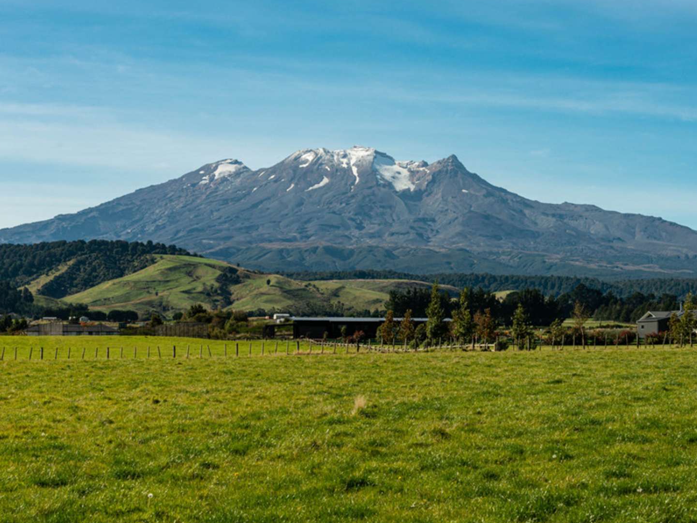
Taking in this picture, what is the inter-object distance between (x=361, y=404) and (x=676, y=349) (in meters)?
52.4

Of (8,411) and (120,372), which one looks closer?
(8,411)

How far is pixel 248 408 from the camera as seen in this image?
25174 millimetres

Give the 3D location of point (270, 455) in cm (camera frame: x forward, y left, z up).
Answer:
(1844, 194, -486)

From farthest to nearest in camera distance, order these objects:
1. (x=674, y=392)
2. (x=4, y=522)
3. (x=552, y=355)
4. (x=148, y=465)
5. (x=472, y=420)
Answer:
(x=552, y=355)
(x=674, y=392)
(x=472, y=420)
(x=148, y=465)
(x=4, y=522)

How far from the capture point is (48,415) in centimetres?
2446

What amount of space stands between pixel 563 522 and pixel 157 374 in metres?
30.1

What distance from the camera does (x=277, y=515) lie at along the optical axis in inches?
540

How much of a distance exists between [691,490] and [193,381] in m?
26.0

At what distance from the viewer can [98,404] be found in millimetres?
27116

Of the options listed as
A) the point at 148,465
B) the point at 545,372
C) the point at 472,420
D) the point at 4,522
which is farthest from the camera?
the point at 545,372

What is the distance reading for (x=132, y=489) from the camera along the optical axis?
612 inches

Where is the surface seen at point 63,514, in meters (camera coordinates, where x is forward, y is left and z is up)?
(13.82, 5.26, -4.67)

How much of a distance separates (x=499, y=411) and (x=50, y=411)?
15.3 m

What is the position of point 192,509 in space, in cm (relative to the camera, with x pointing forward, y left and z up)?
(1417, 296, -474)

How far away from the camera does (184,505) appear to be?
1443cm

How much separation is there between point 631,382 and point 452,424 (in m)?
12.0

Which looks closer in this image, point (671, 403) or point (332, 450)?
point (332, 450)

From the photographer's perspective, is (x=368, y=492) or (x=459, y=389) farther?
(x=459, y=389)

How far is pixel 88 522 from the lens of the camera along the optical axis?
43.7 ft

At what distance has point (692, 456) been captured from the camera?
55.8 feet

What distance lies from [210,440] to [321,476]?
471 cm

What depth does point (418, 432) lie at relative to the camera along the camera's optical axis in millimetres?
20646
